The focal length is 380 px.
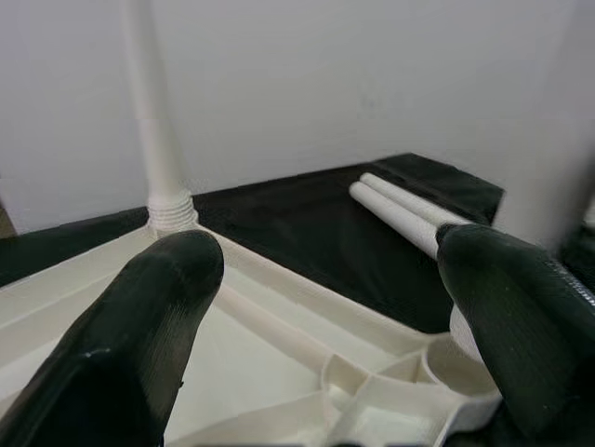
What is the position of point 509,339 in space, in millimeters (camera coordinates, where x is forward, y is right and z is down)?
(73, 40, 22)

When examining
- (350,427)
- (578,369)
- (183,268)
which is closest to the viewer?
(578,369)

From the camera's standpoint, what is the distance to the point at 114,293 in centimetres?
6.7

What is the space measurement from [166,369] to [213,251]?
0.101ft

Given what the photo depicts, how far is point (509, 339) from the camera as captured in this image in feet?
0.237

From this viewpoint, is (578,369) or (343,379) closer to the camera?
(578,369)

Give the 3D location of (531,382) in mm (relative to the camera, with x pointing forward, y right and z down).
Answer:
(67, 41, 28)

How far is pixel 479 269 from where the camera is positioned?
8.3 centimetres

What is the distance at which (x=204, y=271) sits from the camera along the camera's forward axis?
0.086 m

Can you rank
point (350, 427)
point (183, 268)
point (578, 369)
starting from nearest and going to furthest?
point (578, 369)
point (183, 268)
point (350, 427)

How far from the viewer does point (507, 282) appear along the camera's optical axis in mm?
74

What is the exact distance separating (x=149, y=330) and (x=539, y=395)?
6.7 centimetres

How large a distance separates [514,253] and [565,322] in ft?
0.061

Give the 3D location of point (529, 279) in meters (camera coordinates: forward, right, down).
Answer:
(0.070, 0.042, 0.011)

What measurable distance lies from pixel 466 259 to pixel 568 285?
0.92 inches

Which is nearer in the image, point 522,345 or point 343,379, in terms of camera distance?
point 522,345

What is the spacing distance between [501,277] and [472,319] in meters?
0.016

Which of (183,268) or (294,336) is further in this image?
(294,336)

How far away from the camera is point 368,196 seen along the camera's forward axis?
0.548m

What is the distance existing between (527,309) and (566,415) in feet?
0.056

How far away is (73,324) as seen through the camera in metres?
0.063

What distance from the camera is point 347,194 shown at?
24.05 inches

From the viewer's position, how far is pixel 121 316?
62mm
